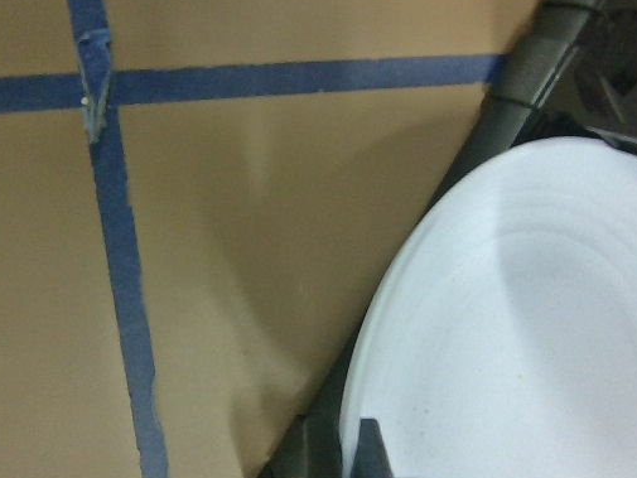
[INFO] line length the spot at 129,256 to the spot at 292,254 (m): 0.054
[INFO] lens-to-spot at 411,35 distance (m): 0.192
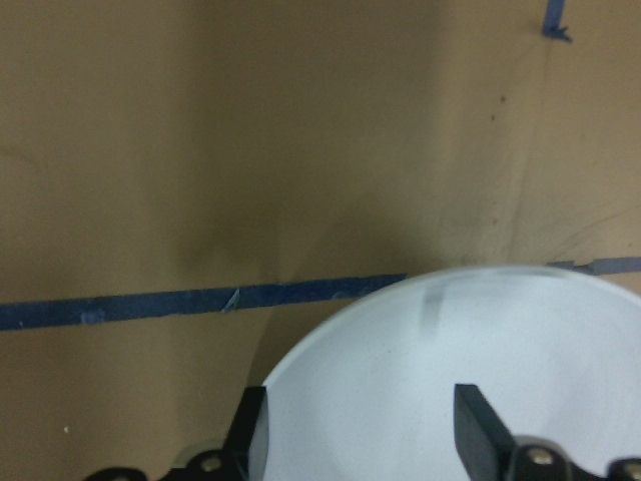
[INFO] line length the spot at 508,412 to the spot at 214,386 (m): 0.143
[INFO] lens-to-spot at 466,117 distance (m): 0.201
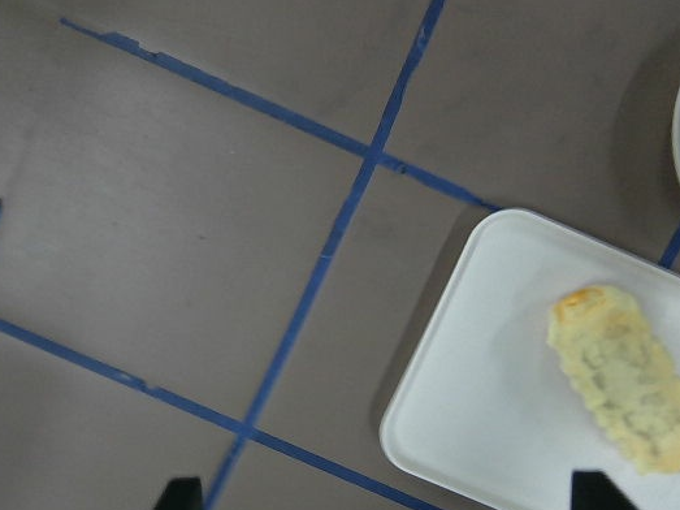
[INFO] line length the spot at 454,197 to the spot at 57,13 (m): 0.320
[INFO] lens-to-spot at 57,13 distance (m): 0.442
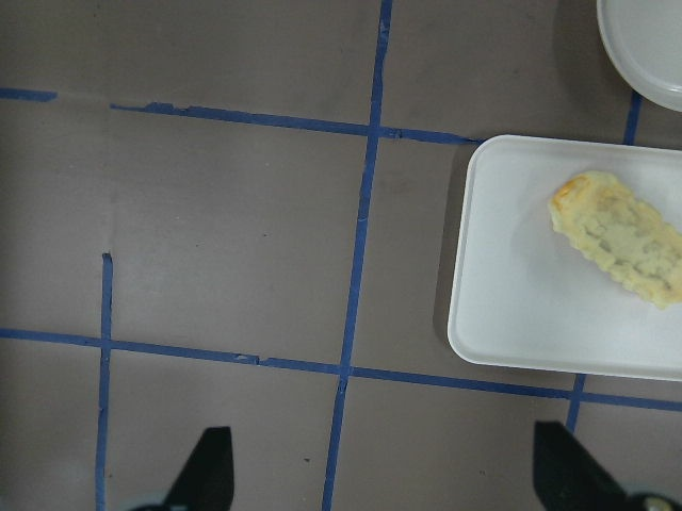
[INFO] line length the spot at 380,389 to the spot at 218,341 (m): 0.170
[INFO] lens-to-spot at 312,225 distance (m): 0.477
